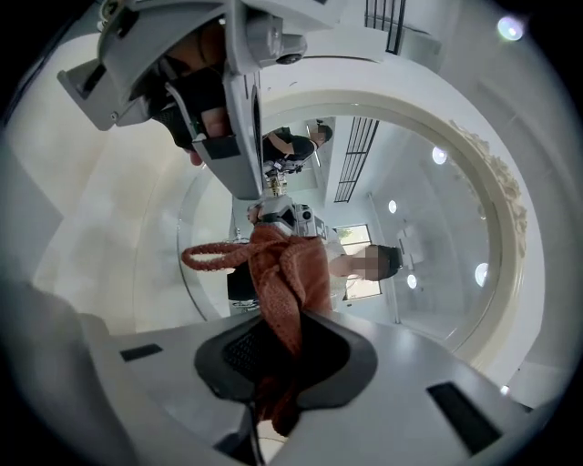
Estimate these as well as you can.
Q1. Could you check if the cloth is closer to the camera than 0.05 m?
A1. No.

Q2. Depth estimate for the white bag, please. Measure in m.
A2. I can't see the white bag here.

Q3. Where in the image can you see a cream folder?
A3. I can't find the cream folder in this picture.

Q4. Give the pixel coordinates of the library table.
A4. I can't tell, because I don't see any library table.

